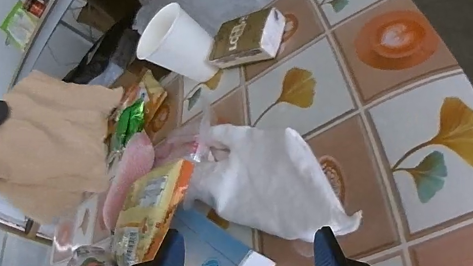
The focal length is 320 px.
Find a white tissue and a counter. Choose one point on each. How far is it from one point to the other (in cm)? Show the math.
White tissue: at (272, 177), depth: about 21.2 cm
Counter: at (420, 79), depth: about 18.0 cm
Offset across the image: about 11.6 cm
Depth offset = 21.2 - 18.0 = 3.2 cm
Total distance = sqrt(offset across the image^2 + depth offset^2) = sqrt(11.6^2 + 3.2^2) = 12.0 cm
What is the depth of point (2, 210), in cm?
137.1
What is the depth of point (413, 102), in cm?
17.7
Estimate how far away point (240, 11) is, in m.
1.26
